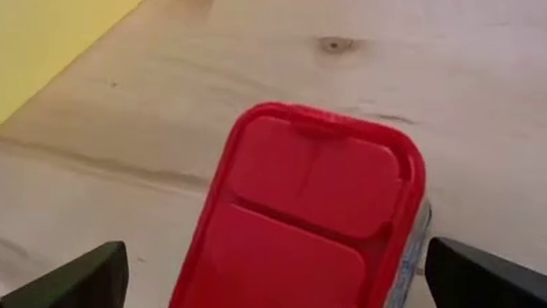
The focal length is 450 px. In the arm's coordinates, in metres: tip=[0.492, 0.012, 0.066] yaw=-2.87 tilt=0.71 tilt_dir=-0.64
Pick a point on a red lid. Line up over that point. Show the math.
Red lid: pixel (312, 204)
Going straight down, the gripper lands at: (289, 264)
Gap right in the image ≈ 0.010 m
Gap up in the image ≈ 0.013 m
Image right, in the arm's axes = (cos(yaw), sin(yaw)) = (cos(-2.87), sin(-2.87)) = (-0.963, -0.268)
Image up, in the arm's axes = (-sin(yaw), cos(yaw)) = (0.268, -0.963)
Move = gap right * image right + gap up * image up = 0.010 * (-0.963, -0.268) + 0.013 * (0.268, -0.963) = (-0.006, -0.015) m
Target = tip + move = (0.492, 0.012) + (-0.006, -0.015) = (0.486, -0.003) m
Distance to move = sqrt((-0.006)^2 + (-0.015)^2) = 0.016 m
Already lined up (within 0.02 m)? 0.016 < 0.02, so yes
